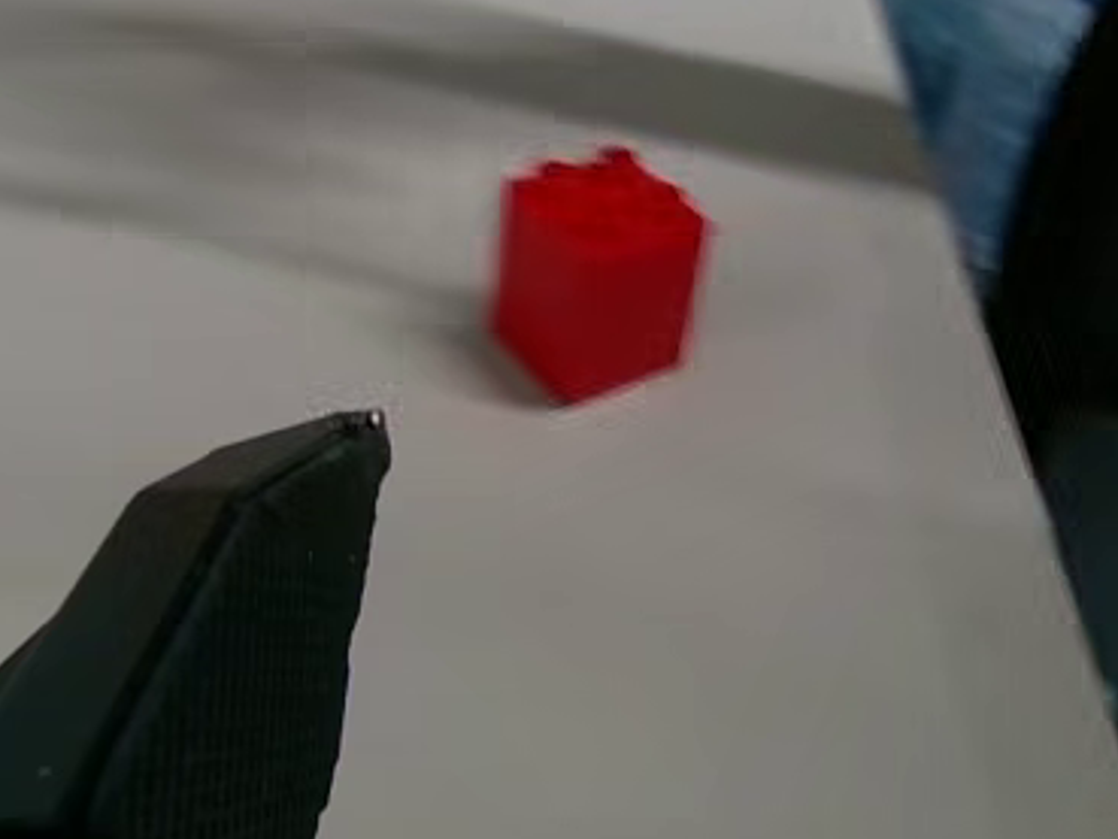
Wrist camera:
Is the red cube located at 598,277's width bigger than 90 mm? no
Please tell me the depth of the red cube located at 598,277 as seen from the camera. Depth: 22.4 cm.
